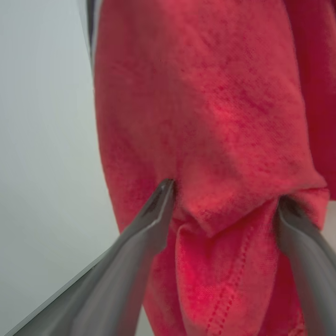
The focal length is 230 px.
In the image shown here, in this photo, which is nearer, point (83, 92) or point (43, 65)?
point (43, 65)

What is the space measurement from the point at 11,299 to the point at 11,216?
197 millimetres

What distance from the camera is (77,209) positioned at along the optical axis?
0.665 m

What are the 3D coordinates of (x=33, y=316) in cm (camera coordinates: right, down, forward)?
(-34.3, 38.3, 64.2)

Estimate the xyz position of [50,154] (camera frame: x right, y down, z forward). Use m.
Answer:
(-0.265, -0.031, 0.579)

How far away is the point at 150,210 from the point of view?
0.303 ft

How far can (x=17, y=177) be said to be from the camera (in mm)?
535

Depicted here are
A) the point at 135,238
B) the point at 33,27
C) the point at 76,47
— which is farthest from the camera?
the point at 76,47

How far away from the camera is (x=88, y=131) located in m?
0.641

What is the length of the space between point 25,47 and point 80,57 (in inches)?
4.58

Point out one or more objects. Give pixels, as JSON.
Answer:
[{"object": "cloth", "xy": [217, 117]}]

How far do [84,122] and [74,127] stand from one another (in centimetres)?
3.0

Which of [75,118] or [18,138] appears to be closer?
[18,138]

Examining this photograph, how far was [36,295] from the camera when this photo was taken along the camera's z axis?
2.031 feet

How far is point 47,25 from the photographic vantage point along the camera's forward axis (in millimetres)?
514

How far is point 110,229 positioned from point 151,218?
28.70 inches

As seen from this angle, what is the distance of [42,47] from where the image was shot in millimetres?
516

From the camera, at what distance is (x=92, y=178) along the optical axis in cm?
68.2
